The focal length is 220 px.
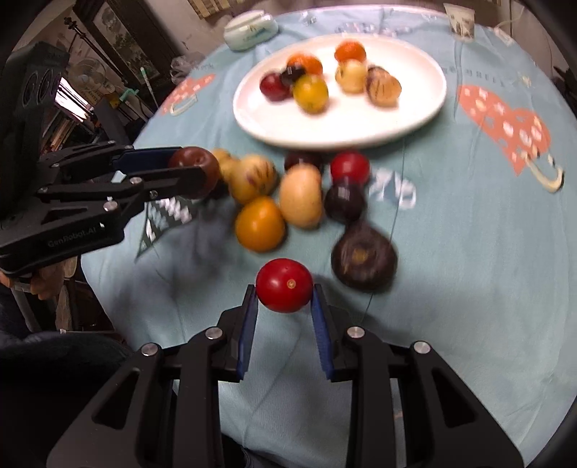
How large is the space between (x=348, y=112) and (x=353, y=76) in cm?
4.2

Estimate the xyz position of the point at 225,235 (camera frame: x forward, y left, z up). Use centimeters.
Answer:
(19.9, 5.6, -0.1)

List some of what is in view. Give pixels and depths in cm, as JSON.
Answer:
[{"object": "bright red tomato", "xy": [284, 285], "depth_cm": 10.7}, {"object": "white plate", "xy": [415, 122], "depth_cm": 13.7}, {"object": "pale yellow fruit", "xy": [301, 196], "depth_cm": 14.7}, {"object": "dark purple fruit", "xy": [364, 259], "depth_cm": 13.1}, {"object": "orange fruit", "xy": [260, 223], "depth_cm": 15.7}]

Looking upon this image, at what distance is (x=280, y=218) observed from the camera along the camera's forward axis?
163mm

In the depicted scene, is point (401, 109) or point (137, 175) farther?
point (401, 109)

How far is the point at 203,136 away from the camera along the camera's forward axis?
27.4 cm

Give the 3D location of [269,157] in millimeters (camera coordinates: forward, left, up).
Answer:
(216, 16, 79)

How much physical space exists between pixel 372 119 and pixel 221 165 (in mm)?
159

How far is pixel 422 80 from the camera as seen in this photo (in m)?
0.171

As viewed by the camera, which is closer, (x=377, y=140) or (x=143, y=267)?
(x=377, y=140)

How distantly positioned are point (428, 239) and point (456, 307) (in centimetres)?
5.4

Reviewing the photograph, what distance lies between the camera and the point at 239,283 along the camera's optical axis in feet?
0.580

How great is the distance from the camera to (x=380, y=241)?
0.132 meters

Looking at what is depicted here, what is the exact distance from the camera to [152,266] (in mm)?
223

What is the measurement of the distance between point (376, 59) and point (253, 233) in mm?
287

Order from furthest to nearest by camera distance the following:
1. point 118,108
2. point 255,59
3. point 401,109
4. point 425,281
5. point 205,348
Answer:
point 118,108, point 255,59, point 401,109, point 425,281, point 205,348

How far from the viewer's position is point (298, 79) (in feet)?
0.648

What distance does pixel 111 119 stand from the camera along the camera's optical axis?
1.306 m
